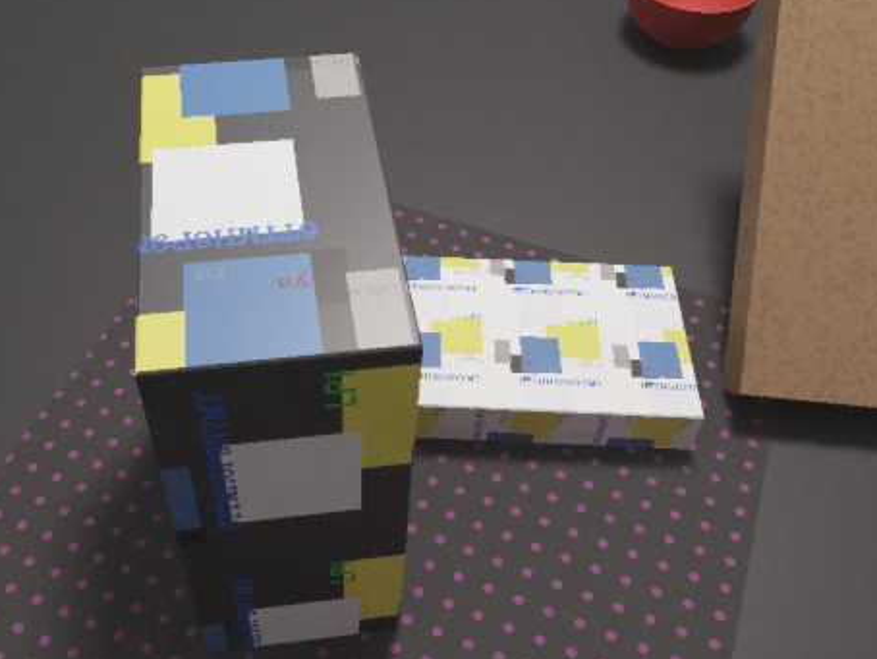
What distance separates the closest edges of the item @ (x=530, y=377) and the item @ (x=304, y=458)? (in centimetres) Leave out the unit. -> 1.1
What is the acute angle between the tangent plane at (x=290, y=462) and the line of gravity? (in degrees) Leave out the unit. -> 0
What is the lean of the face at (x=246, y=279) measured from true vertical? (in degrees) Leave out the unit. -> 90
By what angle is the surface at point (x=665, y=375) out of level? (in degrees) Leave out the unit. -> 0
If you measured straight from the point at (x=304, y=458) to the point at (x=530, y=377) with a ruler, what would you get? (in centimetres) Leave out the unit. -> 17.5
